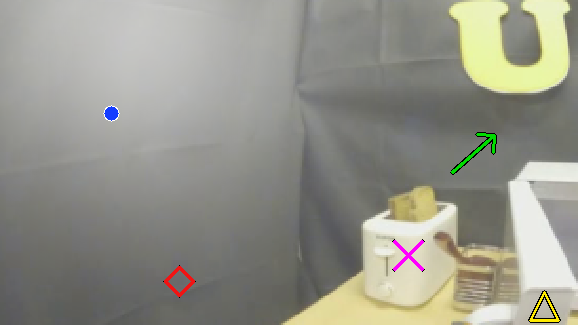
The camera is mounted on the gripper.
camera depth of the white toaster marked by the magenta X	20.4 inches
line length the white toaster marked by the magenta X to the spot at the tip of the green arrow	20.3 inches
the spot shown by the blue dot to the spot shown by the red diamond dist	18.2 inches
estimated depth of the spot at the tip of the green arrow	30.5 inches
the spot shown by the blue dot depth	25.3 inches
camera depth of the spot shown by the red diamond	29.4 inches
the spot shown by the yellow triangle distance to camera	4.5 inches
